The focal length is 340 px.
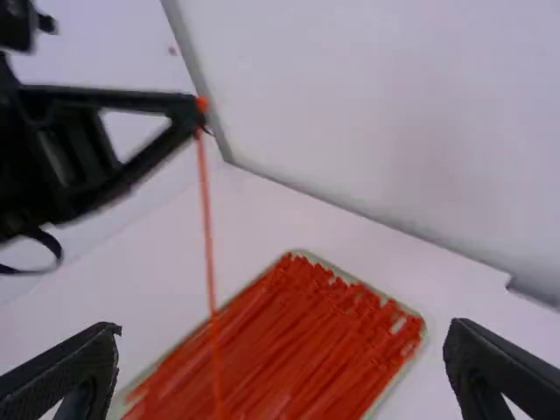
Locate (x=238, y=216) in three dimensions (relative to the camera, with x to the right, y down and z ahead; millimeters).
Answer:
(-91, 5, 730)

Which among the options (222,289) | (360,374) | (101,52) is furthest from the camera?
(101,52)

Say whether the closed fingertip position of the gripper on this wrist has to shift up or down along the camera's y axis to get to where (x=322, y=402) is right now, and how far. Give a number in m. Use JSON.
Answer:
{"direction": "down", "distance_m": 0.179}

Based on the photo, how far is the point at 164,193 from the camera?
0.84 m

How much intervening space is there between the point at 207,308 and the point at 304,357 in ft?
0.62

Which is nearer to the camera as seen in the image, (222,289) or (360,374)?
(360,374)

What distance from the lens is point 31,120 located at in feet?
0.49

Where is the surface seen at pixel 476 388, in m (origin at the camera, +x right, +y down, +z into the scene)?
(0.047, 0.042, 0.082)

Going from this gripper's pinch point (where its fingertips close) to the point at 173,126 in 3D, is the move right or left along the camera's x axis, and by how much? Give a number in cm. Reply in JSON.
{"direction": "left", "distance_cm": 5.1}

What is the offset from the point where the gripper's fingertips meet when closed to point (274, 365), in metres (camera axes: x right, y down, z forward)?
(-0.009, 0.157, 0.340)

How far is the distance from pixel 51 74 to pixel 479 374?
0.78 m

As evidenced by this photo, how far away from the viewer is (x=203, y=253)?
25.97 inches

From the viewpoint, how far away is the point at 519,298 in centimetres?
44.2

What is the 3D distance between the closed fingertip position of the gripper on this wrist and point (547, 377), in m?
0.06

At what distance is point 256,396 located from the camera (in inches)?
16.11

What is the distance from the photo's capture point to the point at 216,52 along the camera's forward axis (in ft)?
2.42

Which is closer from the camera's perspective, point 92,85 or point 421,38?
point 421,38

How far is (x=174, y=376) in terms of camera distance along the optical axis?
0.46 m

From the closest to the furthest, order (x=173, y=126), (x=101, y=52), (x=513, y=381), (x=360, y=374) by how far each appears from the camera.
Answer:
1. (x=513, y=381)
2. (x=173, y=126)
3. (x=360, y=374)
4. (x=101, y=52)

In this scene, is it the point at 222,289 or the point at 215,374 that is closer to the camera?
the point at 215,374

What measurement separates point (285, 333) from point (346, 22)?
1.445 ft

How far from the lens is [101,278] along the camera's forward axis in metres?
0.67

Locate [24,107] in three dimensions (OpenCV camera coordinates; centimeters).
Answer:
(-11.1, -4.6, 14.8)

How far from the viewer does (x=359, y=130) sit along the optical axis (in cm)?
56.7

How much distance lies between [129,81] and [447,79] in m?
0.61

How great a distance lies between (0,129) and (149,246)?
604 mm

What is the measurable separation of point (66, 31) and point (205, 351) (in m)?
0.61
